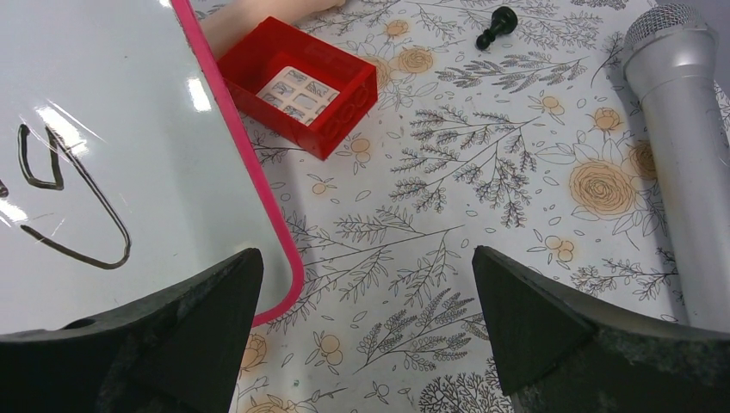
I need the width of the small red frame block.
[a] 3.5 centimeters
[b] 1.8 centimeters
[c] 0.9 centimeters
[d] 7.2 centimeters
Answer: d
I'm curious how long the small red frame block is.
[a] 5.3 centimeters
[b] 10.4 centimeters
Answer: b
